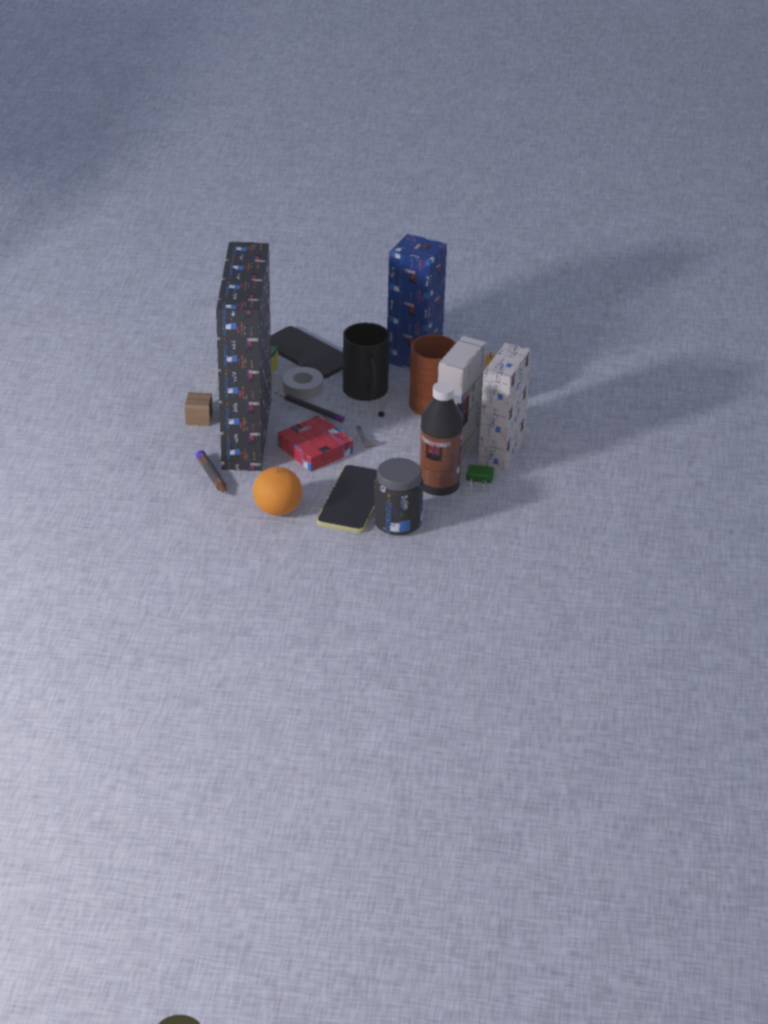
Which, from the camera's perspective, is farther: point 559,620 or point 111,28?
point 111,28

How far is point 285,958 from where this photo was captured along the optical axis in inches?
90.26

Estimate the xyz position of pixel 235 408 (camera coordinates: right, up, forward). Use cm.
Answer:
(-21.7, 15.1, 296.9)

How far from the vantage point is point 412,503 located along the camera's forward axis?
9.458ft

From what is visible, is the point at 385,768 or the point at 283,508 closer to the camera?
the point at 385,768

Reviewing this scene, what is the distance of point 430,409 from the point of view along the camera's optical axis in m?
2.929

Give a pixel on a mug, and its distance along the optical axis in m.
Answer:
(365, 361), 3.147 m

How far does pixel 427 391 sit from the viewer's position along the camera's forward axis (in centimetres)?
313.1

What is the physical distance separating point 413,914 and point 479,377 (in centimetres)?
96.1

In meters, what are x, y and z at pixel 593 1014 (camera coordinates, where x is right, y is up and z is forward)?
(0.231, -0.554, 2.238)

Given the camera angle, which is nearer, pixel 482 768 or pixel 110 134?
pixel 482 768

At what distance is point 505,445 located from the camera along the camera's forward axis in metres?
3.022

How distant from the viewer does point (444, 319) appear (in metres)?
3.390

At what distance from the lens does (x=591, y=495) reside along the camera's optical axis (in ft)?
9.858

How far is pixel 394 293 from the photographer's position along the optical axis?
319.5 centimetres

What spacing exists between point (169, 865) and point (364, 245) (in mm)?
1493

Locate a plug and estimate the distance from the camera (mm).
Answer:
[479, 474], 3016 mm

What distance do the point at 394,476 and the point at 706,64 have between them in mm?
1730

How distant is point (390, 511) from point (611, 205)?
42.59 inches
